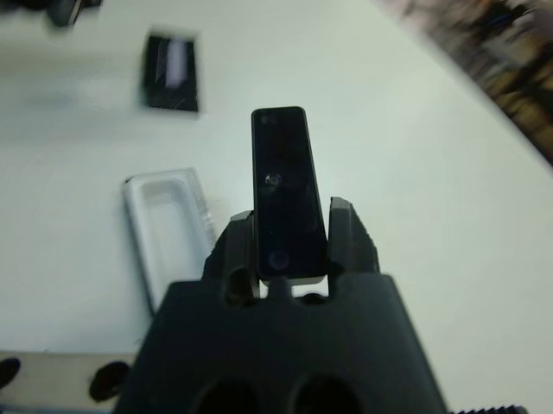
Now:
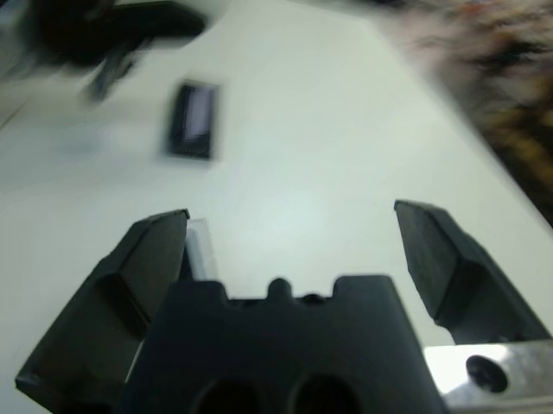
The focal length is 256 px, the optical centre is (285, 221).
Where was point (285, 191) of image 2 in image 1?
hidden
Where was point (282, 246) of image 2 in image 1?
hidden
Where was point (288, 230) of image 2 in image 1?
hidden
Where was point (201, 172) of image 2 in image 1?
[184, 126]
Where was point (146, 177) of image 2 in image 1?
[123, 132]
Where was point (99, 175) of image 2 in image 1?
[71, 132]
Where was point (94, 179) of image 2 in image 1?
[66, 136]
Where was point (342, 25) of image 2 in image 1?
out of view
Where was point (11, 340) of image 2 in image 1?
out of view
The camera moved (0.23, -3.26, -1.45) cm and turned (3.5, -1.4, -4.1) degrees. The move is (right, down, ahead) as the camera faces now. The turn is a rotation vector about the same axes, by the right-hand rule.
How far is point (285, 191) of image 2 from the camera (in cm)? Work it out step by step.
In image 1: hidden, so can't triangulate
Depth by eye ≈ 28.8 cm
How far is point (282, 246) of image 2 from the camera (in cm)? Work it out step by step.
In image 1: hidden, so can't triangulate
Depth by eye ≈ 25.4 cm
